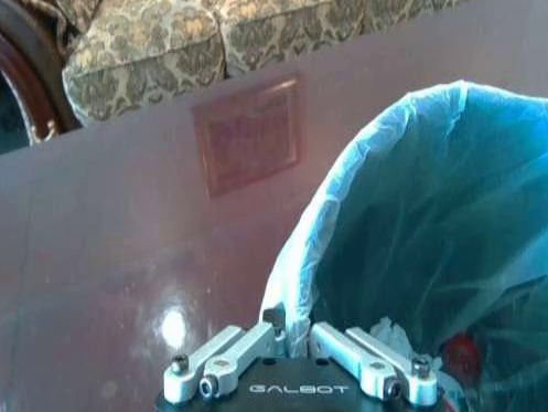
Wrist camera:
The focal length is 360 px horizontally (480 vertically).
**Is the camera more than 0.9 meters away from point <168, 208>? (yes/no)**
No.

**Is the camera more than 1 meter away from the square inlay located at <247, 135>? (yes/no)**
No.

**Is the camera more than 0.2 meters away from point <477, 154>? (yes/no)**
Yes.

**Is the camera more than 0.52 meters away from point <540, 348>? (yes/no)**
No.

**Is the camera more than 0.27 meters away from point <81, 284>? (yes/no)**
Yes.

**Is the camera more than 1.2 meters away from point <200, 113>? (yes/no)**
No.

